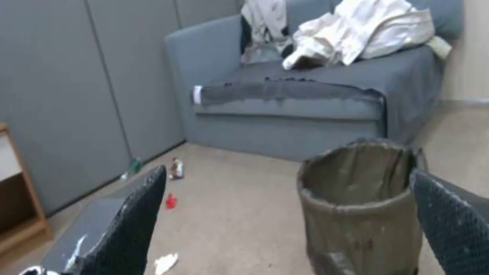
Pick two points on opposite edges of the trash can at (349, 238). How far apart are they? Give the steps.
Real size ≈ 21.6 cm
Opposite edges: (306, 237), (421, 241)
Size in the image = √((421 - 306)² + (241 - 237)²) = 115 px
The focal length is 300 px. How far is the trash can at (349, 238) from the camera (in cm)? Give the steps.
Distance = focal length · real size / size in the image = 300 · 21.6 / 115 = 56.3 cm
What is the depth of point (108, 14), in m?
1.722
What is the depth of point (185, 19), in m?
2.047
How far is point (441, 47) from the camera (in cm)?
128.8
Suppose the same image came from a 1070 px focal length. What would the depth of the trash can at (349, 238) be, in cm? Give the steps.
Distance = focal length · real size / size in the image = 1070 · 21.6 / 115 = 201.0 cm
